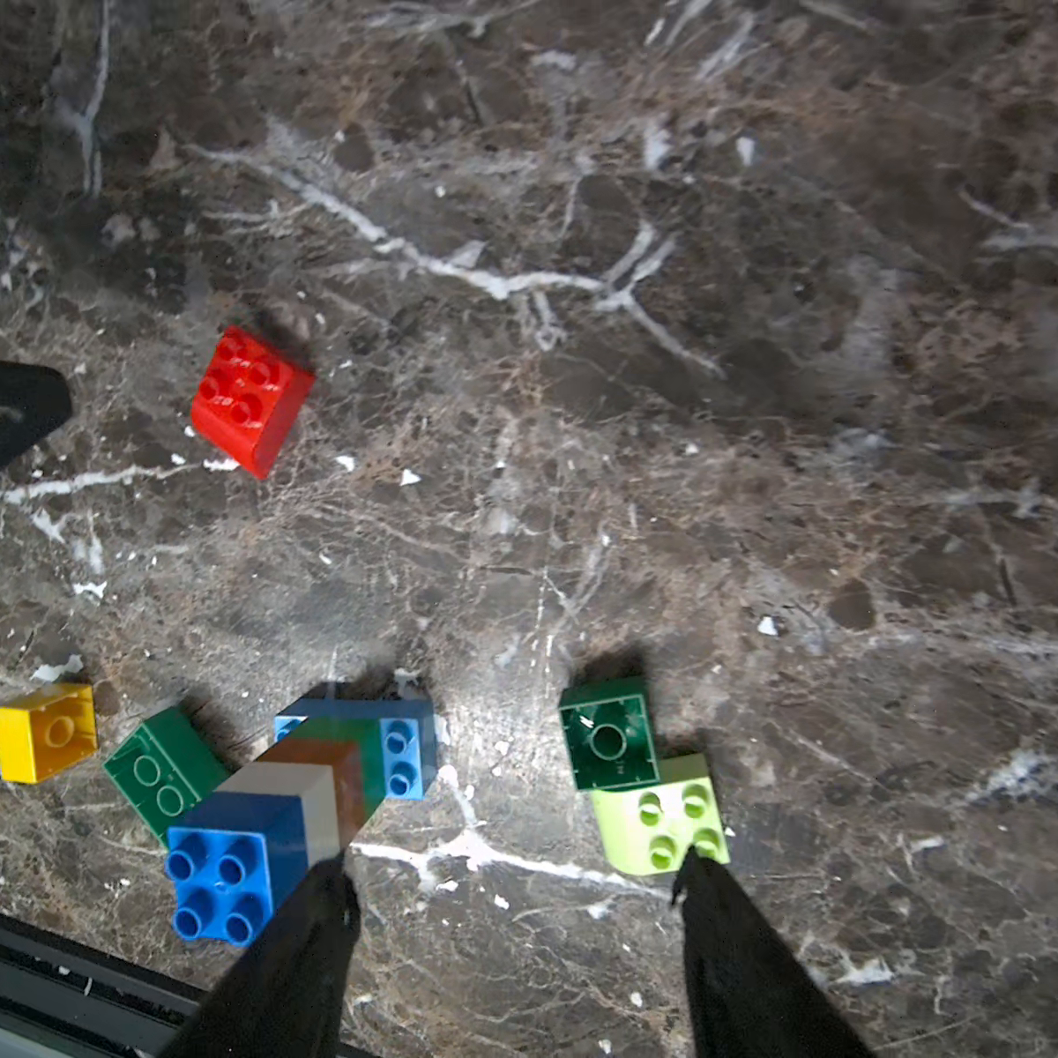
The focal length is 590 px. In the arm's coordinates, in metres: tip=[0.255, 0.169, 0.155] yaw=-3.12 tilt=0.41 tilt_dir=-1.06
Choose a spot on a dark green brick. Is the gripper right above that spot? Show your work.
Dark green brick: at (601, 711)
Where the gripper would land: (587, 641)
Offset right in the picture ≈ 0.007 m
Offset up in the picture ≈ -0.020 m
Picture right, in the arm's axes = (cos(yaw), sin(yaw)) = (cos(-3.12), sin(-3.12)) = (-1.000, -0.022)
Picture up, in the arm's axes = (-sin(yaw), cos(yaw)) = (0.022, -1.000)
Move = offset right × picture right + offset up × picture up = 0.007 × (-1.000, -0.022) + (-0.020) × (0.022, -1.000) = (-0.007, 0.020) m
New position = tip + move = (0.255, 0.169) + (-0.007, 0.020) = (0.248, 0.189) m
Distance to move = √((-0.007)² + 0.020²) = 0.021 m
Lined up (within 0.02 m)? 0.021 ≥ 0.02, so no
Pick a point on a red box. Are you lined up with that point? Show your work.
Red box: at (249, 398)
Where the gripper would land: (587, 641)
Offset right in the picture ≈ -0.130 m
Offset up in the picture ≈ 0.089 m
Picture right, in the arm's axes = (cos(yaw), sin(yaw)) = (cos(-3.12), sin(-3.12)) = (-1.000, -0.022)
Picture up, in the arm's axes = (-sin(yaw), cos(yaw)) = (0.022, -1.000)
Move = offset right × picture right + offset up × picture up = -0.130 × (-1.000, -0.022) + 0.089 × (0.022, -1.000) = (0.132, -0.086) m
New position = tip + move = (0.255, 0.169) + (0.132, -0.086) = (0.387, 0.083) m
Distance to move = √(0.132² + (-0.086)²) = 0.158 m
Lined up (within 0.02 m)? 0.158 ≥ 0.02, so no
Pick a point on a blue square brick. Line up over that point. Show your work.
Blue square brick: at (237, 861)
Where the gripper would land: (587, 641)
Offset right in the picture ≈ -0.087 m
Offset up in the picture ≈ -0.038 m
Picture right, in the arm's axes = (cos(yaw), sin(yaw)) = (cos(-3.12), sin(-3.12)) = (-1.000, -0.022)
Picture up, in the arm's axes = (-sin(yaw), cos(yaw)) = (0.022, -1.000)
Move = offset right × picture right + offset up × picture up = -0.087 × (-1.000, -0.022) + (-0.038) × (0.022, -1.000) = (0.086, 0.040) m
New position = tip + move = (0.255, 0.169) + (0.086, 0.040) = (0.341, 0.209) m
Distance to move = √(0.086² + 0.040²) = 0.095 m
Lined up before moving (within 0.02 m)? 0.095 ≥ 0.02, so no
